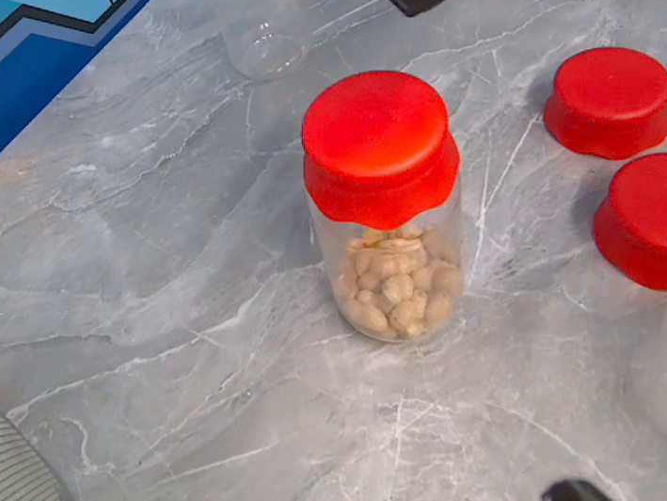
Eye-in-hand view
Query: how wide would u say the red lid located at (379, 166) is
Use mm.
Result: 66mm
